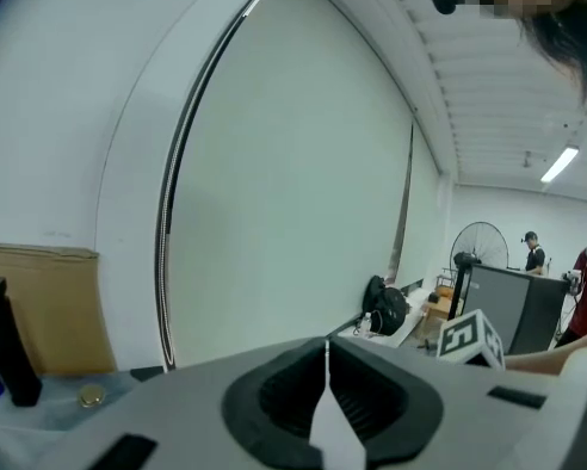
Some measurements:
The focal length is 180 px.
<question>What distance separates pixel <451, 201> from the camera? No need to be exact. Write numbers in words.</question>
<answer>Two hundred forty-five centimetres.</answer>
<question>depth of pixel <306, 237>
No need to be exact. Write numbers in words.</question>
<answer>Seventy-four centimetres.</answer>
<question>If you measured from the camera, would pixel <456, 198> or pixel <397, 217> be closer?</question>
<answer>Pixel <397, 217>.</answer>
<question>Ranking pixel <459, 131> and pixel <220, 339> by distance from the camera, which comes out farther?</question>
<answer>Pixel <459, 131>.</answer>
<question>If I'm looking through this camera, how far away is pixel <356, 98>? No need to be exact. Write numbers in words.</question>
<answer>Eighty-seven centimetres.</answer>
